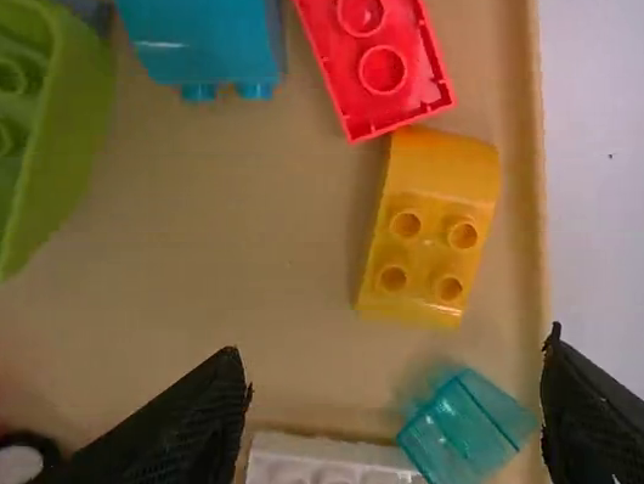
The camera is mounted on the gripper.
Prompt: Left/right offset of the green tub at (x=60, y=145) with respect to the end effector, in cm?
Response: left by 8 cm

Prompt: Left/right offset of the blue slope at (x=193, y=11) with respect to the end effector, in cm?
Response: left by 4 cm

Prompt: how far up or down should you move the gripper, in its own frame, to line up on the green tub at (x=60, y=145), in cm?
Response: up by 4 cm

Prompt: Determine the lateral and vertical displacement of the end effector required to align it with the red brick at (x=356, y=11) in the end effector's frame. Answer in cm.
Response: left by 1 cm and up by 6 cm

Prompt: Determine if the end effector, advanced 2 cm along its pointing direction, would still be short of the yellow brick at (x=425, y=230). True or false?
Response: true

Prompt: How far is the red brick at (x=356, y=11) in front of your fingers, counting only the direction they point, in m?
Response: about 0.06 m

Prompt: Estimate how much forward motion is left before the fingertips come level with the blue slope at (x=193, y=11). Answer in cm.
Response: about 4 cm

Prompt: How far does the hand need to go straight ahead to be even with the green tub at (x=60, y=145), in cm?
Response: about 3 cm

